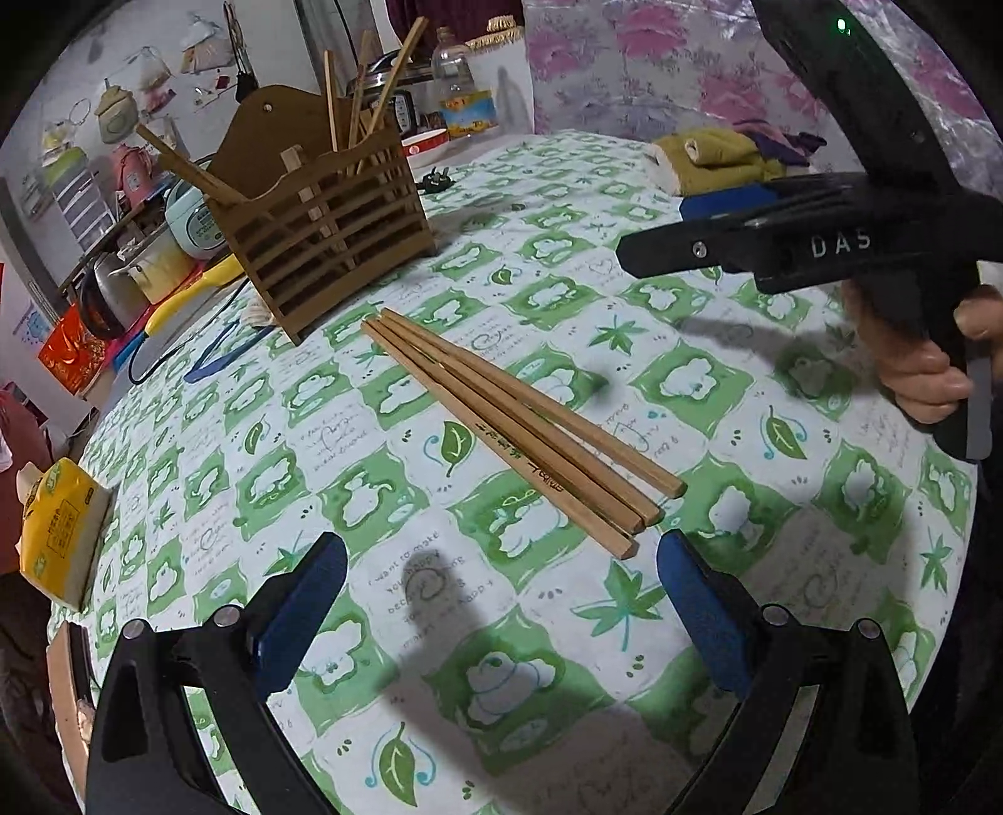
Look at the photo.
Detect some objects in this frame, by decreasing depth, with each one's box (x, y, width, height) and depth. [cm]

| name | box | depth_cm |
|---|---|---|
| yellow handled tool | [144, 255, 100, 82] | 45.3 |
| yellow folded cloth | [646, 128, 140, 69] | 26.7 |
| brown wooden utensil holder | [209, 126, 227, 218] | 22.7 |
| wooden chopstick | [385, 323, 259, 210] | 13.1 |

